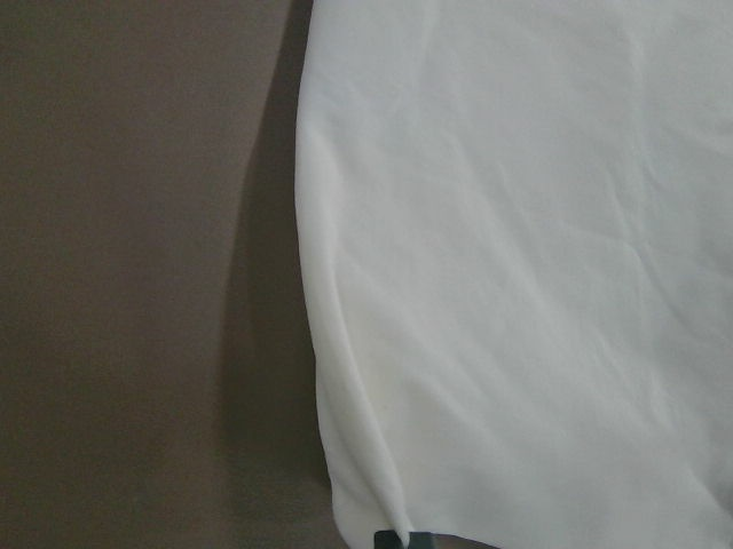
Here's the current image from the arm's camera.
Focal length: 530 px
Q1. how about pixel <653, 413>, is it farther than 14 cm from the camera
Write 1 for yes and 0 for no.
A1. 1

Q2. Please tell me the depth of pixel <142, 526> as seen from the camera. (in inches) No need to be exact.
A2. 6 in

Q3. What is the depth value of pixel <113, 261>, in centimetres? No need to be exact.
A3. 17 cm

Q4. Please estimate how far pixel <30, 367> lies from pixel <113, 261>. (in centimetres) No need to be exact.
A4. 4 cm

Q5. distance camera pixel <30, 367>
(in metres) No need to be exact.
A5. 0.15 m

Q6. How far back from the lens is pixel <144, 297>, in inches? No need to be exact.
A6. 7 in

